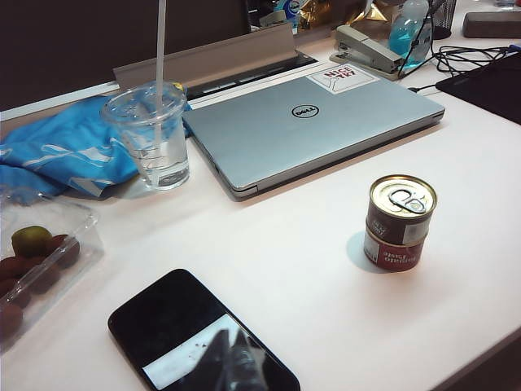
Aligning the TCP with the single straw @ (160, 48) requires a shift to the left.
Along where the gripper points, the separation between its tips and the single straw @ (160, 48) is 0.39 metres.
